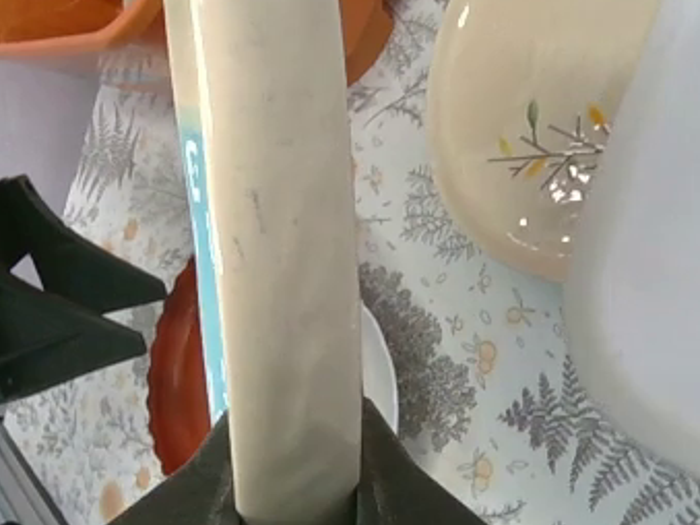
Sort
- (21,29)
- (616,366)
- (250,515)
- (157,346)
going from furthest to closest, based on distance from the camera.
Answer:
(21,29), (157,346), (616,366), (250,515)

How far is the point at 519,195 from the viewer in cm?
38.9

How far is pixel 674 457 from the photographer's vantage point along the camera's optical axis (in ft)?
0.590

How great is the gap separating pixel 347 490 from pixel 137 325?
21.84 inches

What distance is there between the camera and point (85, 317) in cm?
42.5

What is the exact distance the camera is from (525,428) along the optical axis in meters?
0.399

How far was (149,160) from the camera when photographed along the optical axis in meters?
0.717

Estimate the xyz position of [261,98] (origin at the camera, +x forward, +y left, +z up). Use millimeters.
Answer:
(79, 9, 16)

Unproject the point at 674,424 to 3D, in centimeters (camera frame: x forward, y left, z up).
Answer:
(18.0, -7.2, -3.6)

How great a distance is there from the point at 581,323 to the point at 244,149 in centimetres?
14.0

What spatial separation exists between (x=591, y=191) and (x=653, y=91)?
1.06 inches

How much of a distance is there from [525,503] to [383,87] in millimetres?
266

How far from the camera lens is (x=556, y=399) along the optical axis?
39.0 cm

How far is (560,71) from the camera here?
0.386m

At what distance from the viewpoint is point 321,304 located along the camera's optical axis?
86 millimetres

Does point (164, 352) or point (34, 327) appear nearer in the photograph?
point (34, 327)

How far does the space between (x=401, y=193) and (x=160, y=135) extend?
305 mm

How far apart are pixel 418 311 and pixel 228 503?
37.5cm

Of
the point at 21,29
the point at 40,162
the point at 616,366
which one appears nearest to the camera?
the point at 616,366

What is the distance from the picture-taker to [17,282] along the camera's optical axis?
416mm

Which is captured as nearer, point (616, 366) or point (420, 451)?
point (616, 366)

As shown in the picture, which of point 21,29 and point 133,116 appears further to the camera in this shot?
point 133,116

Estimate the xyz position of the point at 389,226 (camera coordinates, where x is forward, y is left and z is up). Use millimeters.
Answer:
(491, -23, 21)
